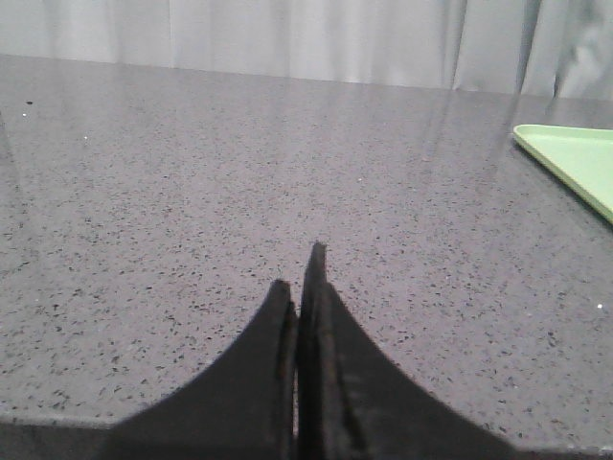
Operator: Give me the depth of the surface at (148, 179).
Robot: around 36.2 cm
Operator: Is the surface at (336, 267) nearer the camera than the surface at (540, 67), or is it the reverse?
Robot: the surface at (336, 267)
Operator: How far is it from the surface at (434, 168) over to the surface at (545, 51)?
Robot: around 44.4 cm
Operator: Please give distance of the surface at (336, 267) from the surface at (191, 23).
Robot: around 57.3 cm
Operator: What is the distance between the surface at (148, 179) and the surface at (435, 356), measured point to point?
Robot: around 24.9 cm
